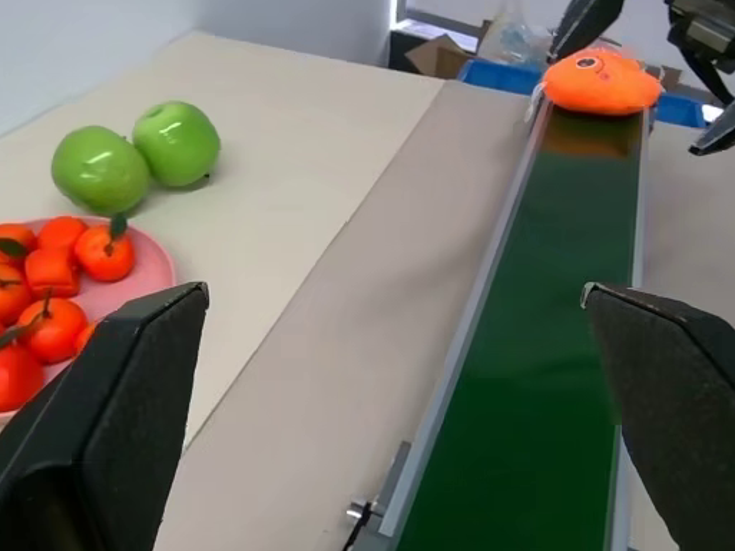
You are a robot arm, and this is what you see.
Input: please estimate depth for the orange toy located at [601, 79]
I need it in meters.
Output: 0.511 m
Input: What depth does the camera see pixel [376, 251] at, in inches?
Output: 18.3 in
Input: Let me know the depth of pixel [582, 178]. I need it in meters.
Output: 0.435 m
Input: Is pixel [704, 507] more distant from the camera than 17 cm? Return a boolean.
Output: False
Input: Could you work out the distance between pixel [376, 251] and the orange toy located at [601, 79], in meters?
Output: 0.262 m
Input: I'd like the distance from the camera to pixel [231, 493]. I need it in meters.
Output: 0.308 m
